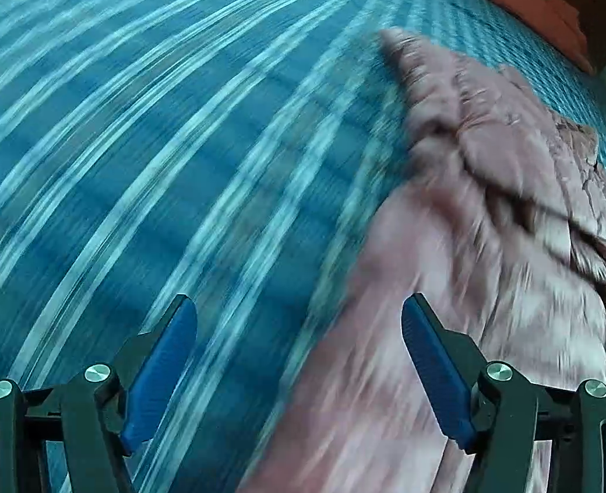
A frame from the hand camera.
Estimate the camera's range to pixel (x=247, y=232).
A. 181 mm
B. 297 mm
A
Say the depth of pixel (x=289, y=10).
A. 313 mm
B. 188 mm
A
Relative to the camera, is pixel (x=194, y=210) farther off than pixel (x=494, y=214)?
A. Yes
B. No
B
